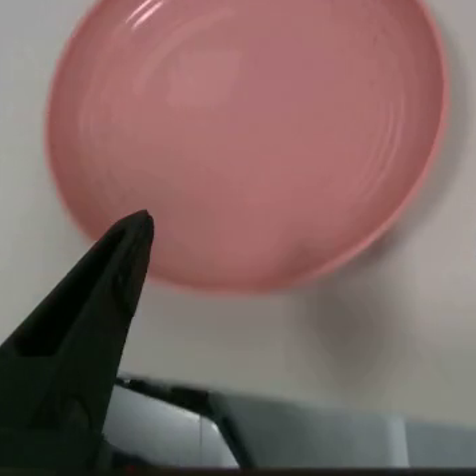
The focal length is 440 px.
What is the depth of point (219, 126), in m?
0.200
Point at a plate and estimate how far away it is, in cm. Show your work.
Position in the image: (248, 135)
Edges: (46, 143), (436, 143)
Size in the image = 436 - 46 = 390 px
Actual size ≈ 16.4 cm
Depth = focal length * actual size / size in the image = 440 * 16.4 / 390 = 18.5 cm
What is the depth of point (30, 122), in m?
0.213
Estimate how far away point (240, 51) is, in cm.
20.4
